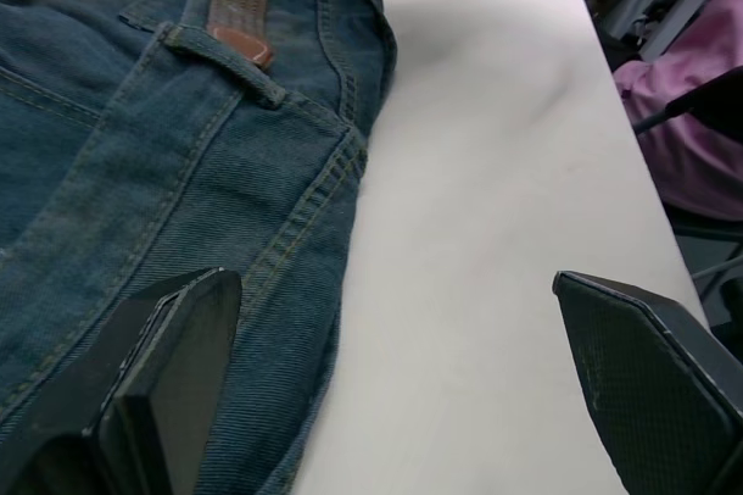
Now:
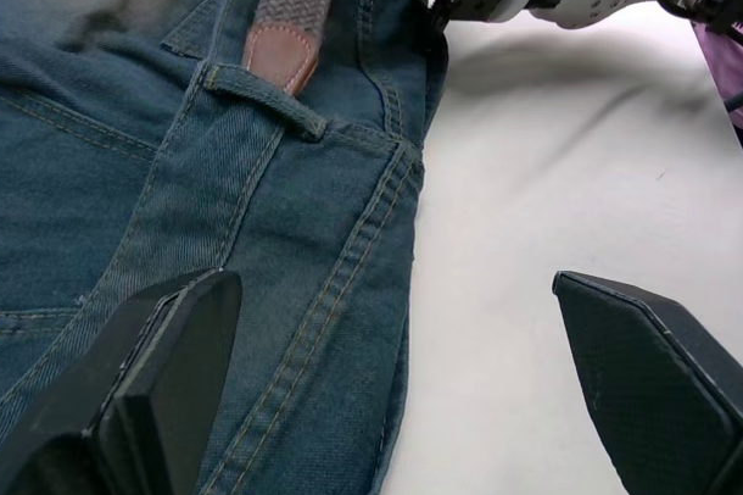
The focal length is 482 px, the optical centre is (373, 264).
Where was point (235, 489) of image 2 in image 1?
hidden
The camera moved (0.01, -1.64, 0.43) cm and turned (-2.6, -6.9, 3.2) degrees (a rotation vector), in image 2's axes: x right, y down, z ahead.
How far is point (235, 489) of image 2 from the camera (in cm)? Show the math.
Match in image 1: hidden, so can't triangulate
Depth by eye ≈ 14.5 cm
